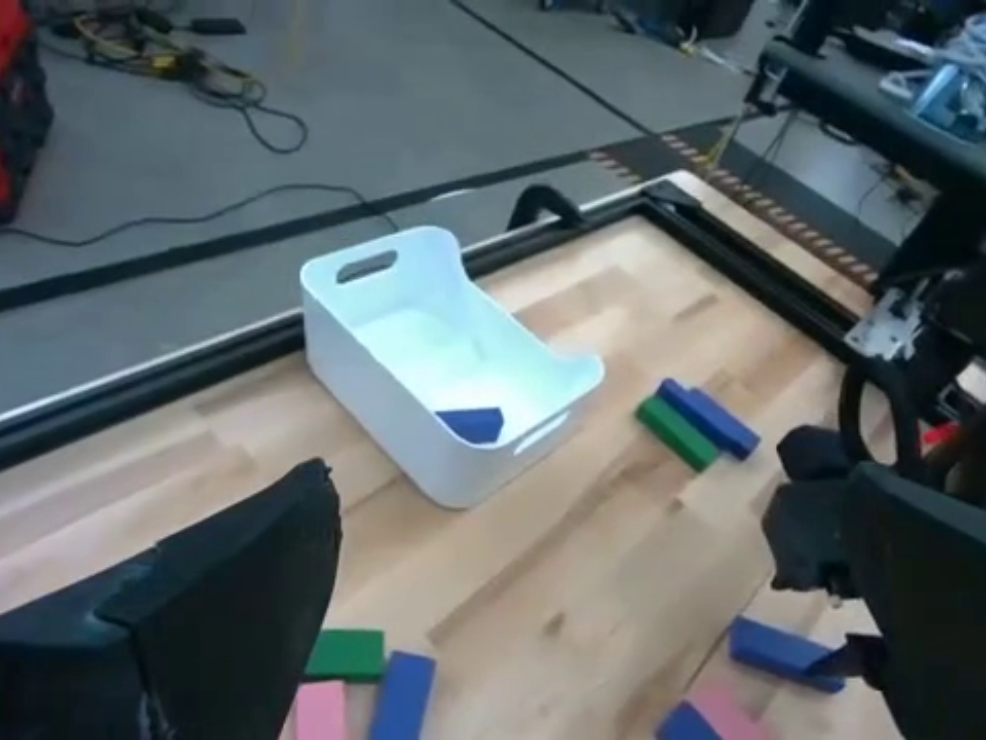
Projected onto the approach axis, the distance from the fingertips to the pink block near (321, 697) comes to 16 centimetres.
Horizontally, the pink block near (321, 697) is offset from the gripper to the left.
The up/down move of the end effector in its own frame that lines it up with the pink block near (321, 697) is 21 centimetres down.
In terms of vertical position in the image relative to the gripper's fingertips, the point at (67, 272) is further up.
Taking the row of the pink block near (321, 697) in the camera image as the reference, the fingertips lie above it.
